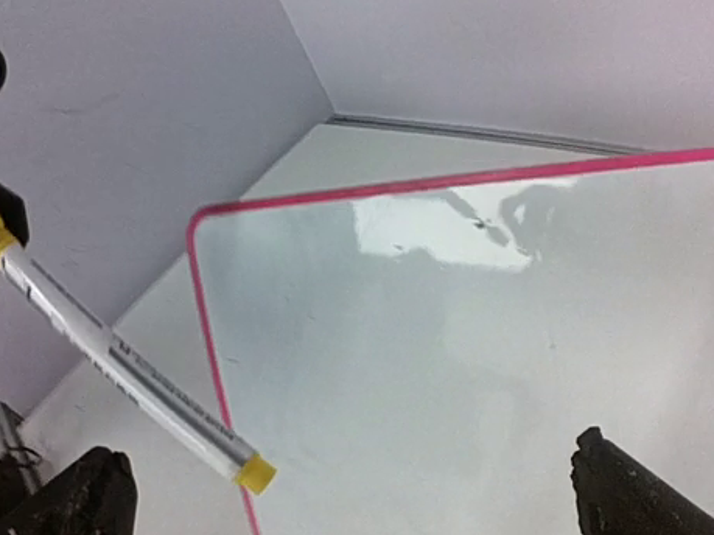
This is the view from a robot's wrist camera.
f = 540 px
if the hand moves 7.6 centimetres straight ahead, does it still fall short of the whiteboard seen at (419,339)
Answer: yep
Tell me the sideways distance I'd have to cover to line up with the whiteboard seen at (419,339). A rough figure will do.
Answer: 3 centimetres right
